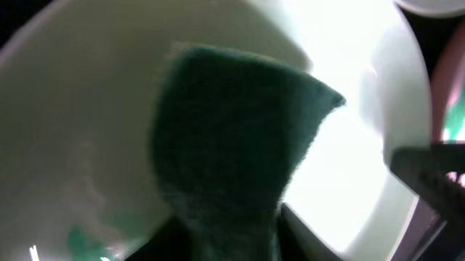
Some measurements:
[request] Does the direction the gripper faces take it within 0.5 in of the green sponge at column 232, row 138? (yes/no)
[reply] No
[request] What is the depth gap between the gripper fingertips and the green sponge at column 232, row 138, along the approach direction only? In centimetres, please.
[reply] 0.6 cm more.
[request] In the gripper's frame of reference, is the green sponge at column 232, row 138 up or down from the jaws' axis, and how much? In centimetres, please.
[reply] Shift 3.2 cm up.
